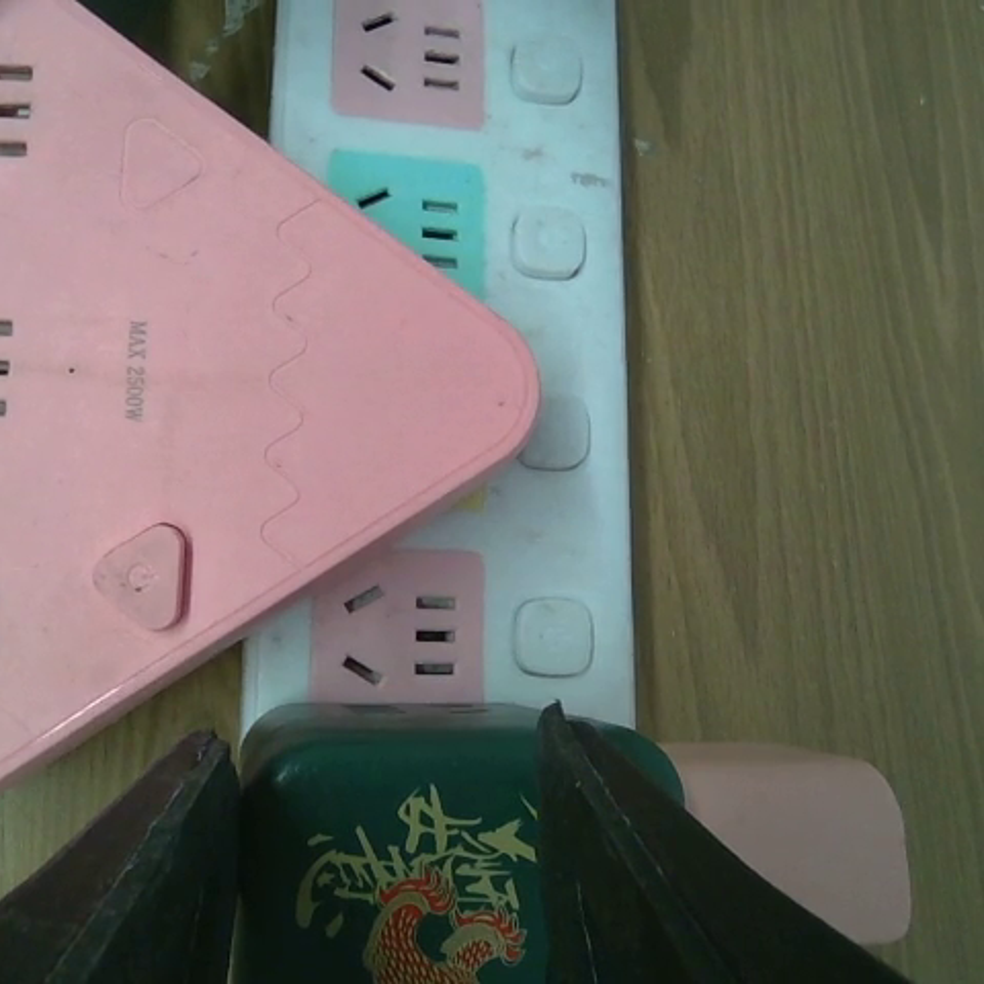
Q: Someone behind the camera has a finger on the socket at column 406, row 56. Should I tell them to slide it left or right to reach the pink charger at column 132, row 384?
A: left
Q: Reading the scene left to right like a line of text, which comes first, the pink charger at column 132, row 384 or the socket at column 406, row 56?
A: the pink charger
